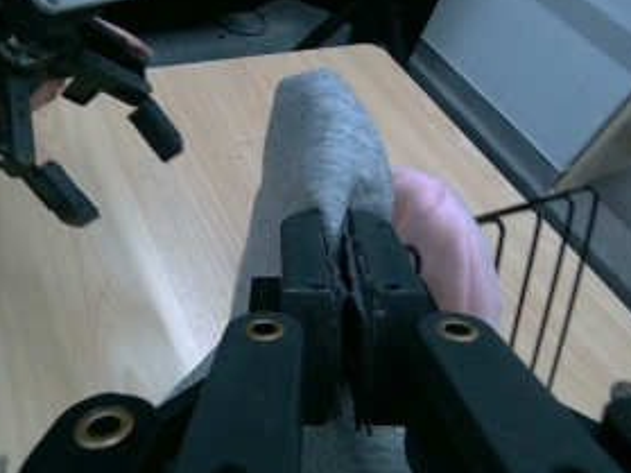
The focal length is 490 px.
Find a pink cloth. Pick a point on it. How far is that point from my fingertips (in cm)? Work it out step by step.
Where the fingertips would meet: pixel (329, 247), depth ~ 11.2 cm
Pink cloth: pixel (433, 222), depth ~ 24.4 cm
Forward = object depth - fingertip depth = 24.4 - 11.2 = 13.2 cm
Right of the fingertips ~ 6.2 cm
Down from the fingertips ~ -0.5 cm
Straight-line distance = sqrt(forward**2 + right**2 + down**2) = sqrt(13.2**2 + 6.2**2 + (-0.5)**2) = 14.6 cm
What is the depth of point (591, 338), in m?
0.466
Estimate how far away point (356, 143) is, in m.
0.125
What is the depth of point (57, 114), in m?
0.512
